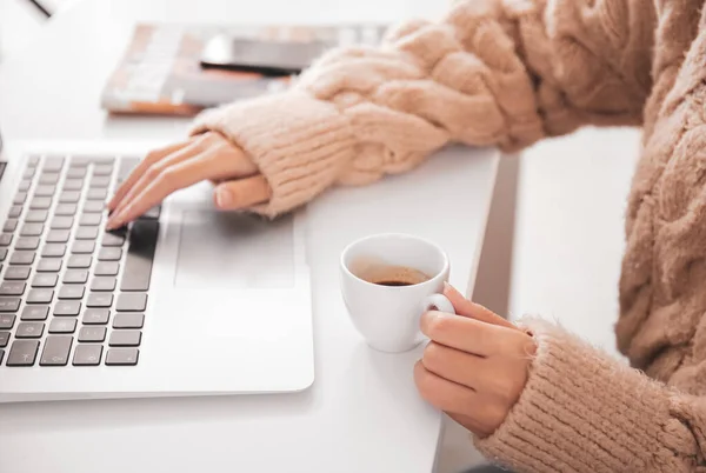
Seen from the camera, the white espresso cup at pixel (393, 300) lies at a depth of 72.5 centimetres.
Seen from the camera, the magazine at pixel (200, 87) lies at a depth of 100.9 centimetres.
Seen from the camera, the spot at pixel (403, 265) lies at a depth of 77.2 centimetres.
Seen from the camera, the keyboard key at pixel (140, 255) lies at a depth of 82.0 centimetres.
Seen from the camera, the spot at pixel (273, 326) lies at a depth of 76.4 centimetres.
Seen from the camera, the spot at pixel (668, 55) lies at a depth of 84.0 centimetres.
